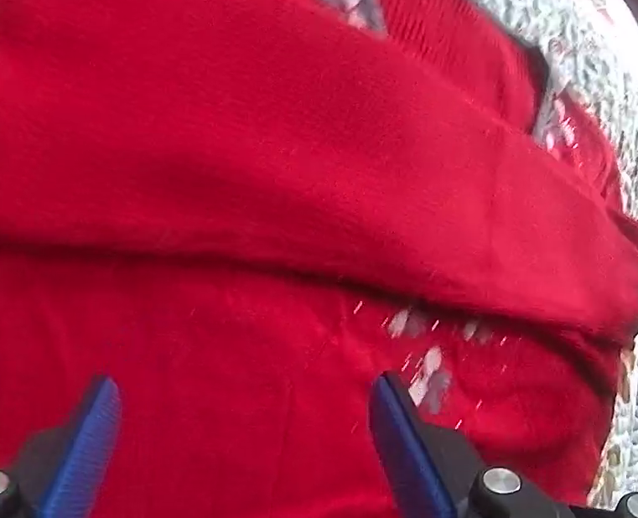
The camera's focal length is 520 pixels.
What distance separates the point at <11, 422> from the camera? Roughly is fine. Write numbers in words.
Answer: Thirteen centimetres
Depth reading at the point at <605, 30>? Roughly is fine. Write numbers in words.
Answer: Thirty-nine centimetres
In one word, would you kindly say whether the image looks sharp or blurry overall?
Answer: Blurry
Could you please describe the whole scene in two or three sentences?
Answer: A red knit garment with grey and whitish patterned patches lies partly folded on a pale, quilted-looking fabric with a mottled pattern. Two gripper fingers with blue ribbed pads reach in from the bottom of the view.
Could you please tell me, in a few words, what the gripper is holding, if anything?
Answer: Nothing; its fingers are open
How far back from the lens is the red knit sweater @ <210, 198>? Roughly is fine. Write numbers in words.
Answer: Eighteen centimetres
